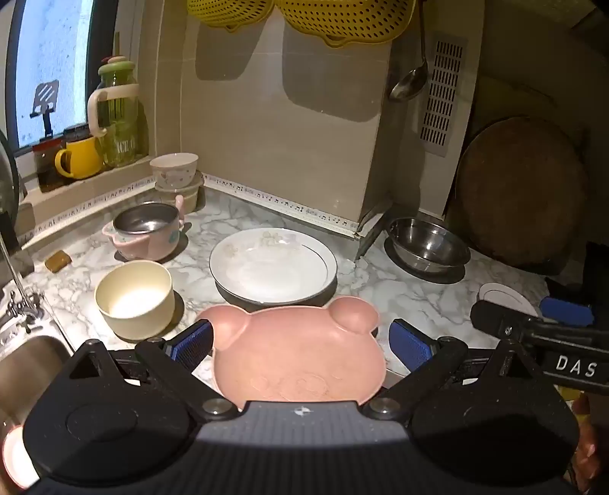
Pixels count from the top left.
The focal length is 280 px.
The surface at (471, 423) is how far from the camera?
47 mm
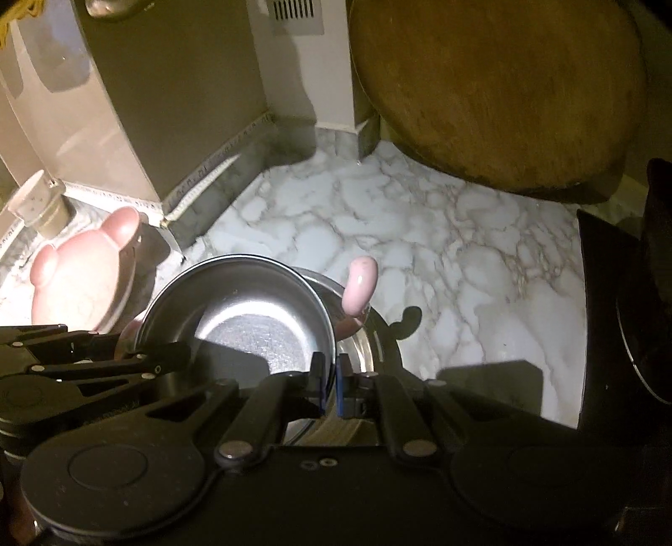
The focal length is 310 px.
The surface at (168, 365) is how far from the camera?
154 mm
